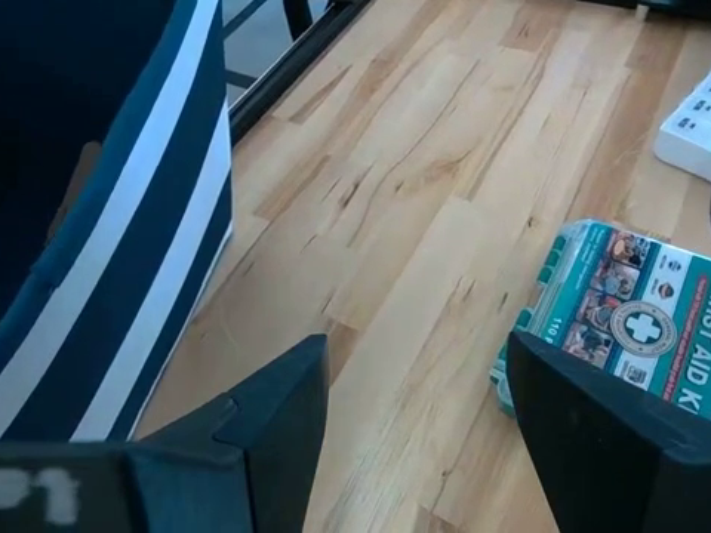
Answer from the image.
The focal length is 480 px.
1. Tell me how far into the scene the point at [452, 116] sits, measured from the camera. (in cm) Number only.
47.8
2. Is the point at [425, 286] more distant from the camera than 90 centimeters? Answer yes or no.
no
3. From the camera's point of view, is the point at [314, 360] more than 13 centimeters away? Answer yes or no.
no
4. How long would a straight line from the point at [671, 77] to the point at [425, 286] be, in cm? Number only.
33.7
